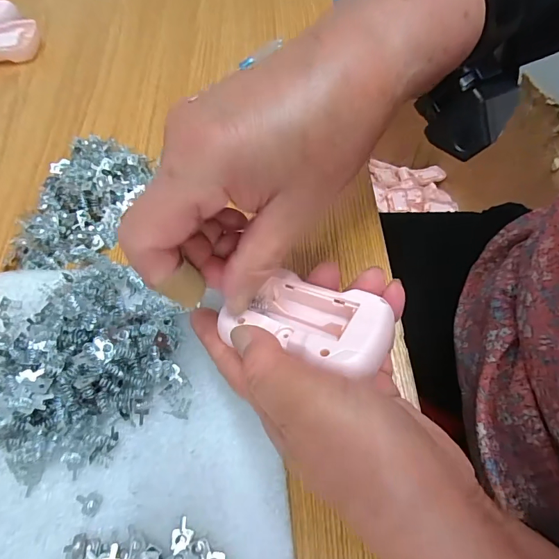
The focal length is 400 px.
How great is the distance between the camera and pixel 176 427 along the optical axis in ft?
0.71

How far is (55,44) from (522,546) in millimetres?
570

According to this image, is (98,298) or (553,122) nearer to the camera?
(98,298)

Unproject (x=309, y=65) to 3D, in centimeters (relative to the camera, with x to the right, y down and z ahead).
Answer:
(1.1, -8.2, 15.6)

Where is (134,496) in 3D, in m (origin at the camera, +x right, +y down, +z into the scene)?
(-0.075, 0.113, 0.201)

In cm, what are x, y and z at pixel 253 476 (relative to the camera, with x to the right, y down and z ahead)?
(-1.3, 10.2, 20.1)

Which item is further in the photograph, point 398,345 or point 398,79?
point 398,345

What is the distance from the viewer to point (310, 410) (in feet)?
0.48

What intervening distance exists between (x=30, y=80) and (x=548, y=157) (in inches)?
35.49

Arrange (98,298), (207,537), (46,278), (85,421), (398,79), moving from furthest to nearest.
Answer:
(46,278), (98,298), (85,421), (207,537), (398,79)

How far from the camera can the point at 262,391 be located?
16.2 centimetres

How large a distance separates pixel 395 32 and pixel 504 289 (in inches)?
8.93

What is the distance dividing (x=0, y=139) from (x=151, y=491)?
0.34 meters

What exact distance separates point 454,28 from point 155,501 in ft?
0.87

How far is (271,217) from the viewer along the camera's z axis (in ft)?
0.55

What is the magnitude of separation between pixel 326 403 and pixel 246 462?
83 mm

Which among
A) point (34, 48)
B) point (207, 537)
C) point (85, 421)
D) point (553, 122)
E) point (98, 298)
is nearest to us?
point (207, 537)

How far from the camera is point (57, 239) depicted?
288mm

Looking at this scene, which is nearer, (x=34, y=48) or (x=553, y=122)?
(x=34, y=48)

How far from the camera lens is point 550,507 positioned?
0.25m

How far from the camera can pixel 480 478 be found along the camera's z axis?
0.936 ft

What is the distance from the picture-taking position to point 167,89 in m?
0.39

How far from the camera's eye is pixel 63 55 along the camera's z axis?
1.408ft
